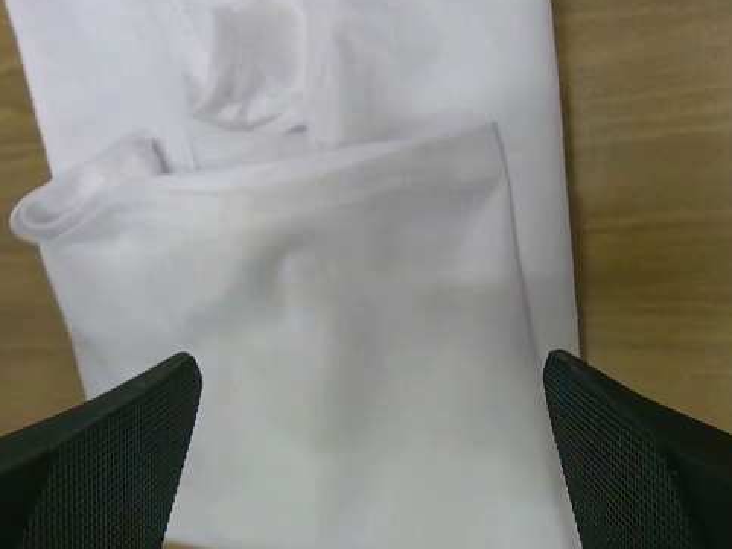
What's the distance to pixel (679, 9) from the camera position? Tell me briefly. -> Measured from the camera, pixel (679, 9) is 168 millimetres away.
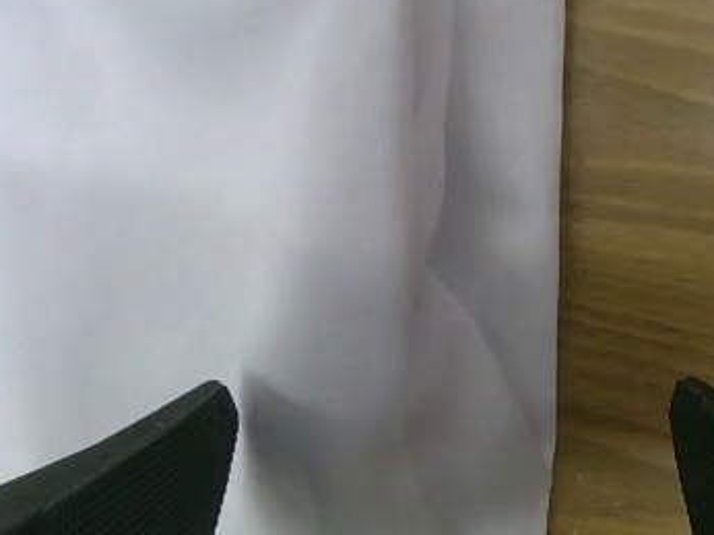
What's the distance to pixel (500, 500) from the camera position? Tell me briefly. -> Measured from the camera, pixel (500, 500) is 160 millimetres away.
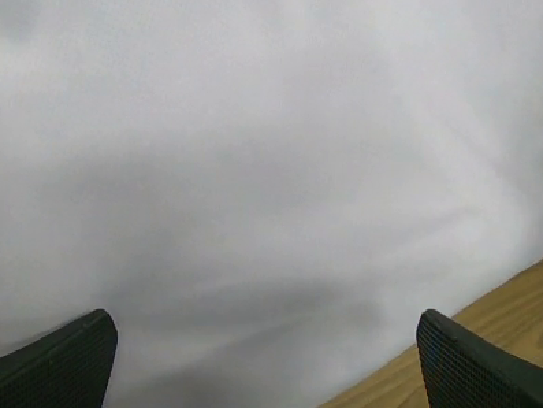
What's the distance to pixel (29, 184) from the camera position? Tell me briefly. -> Measured from the camera, pixel (29, 184) is 147 millimetres away.
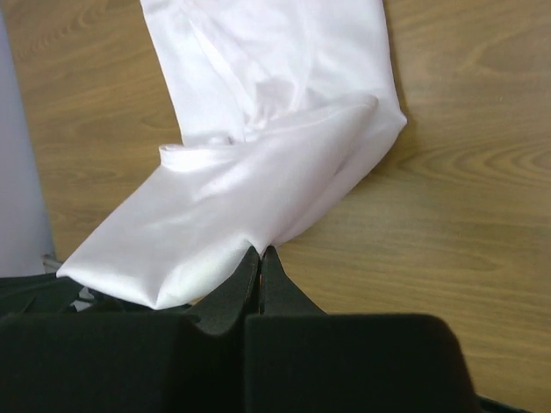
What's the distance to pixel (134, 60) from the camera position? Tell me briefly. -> Measured from the camera, pixel (134, 60) is 424 millimetres away.
